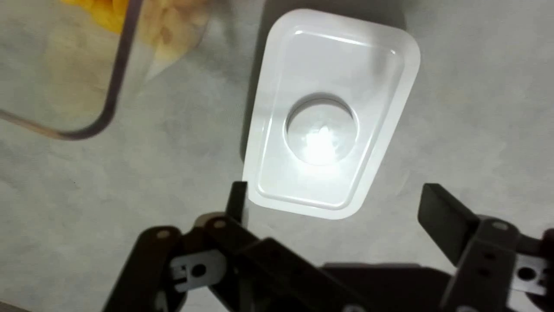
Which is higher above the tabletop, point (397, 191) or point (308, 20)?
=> Point (308, 20)
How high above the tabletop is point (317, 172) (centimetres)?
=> 3.6 centimeters
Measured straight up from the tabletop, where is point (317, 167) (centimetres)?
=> 3.6 centimeters
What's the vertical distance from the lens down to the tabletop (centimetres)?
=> 25.3 centimeters
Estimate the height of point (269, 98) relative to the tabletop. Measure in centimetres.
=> 3.4 centimeters
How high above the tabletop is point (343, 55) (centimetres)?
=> 3.2 centimeters
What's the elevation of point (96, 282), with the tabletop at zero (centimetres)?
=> 0.0 centimeters
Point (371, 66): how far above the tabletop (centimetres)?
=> 3.2 centimeters
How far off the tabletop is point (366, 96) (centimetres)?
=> 3.3 centimeters
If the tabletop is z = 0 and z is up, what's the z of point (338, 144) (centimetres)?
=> 4.3 centimeters
